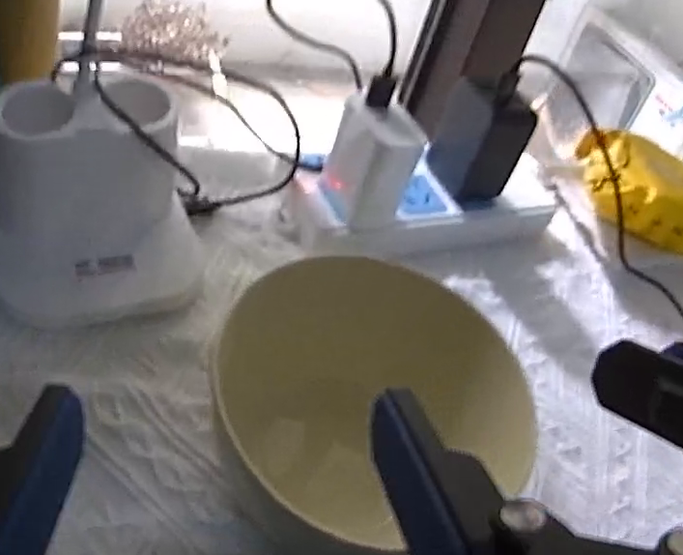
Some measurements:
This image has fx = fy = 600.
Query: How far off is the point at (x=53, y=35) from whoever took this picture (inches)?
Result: 10.5 in
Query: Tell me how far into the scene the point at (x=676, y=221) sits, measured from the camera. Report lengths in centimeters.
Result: 39.2 cm
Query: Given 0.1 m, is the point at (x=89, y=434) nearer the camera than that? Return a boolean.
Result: False
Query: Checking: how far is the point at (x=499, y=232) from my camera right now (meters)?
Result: 0.372 m
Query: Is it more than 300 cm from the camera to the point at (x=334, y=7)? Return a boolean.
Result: False
